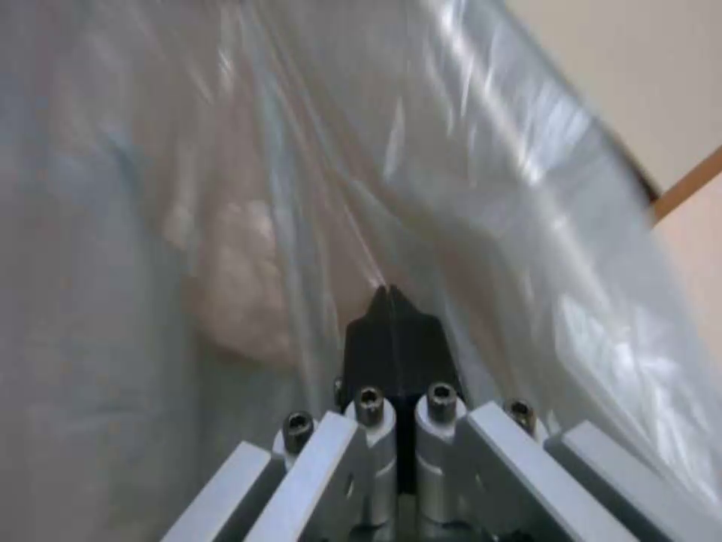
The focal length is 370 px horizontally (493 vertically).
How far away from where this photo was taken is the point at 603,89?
312 mm

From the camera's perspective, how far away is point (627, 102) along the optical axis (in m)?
0.302

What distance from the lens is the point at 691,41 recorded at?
0.263m

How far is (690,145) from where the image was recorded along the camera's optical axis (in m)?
0.281

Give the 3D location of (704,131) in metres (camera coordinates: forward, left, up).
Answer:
(0.273, -0.259, 0.079)

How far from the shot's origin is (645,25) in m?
0.278

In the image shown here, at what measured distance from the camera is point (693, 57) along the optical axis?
0.265 meters

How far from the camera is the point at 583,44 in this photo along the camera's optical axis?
313mm

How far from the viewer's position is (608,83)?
0.308m

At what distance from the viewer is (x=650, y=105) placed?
0.291 m
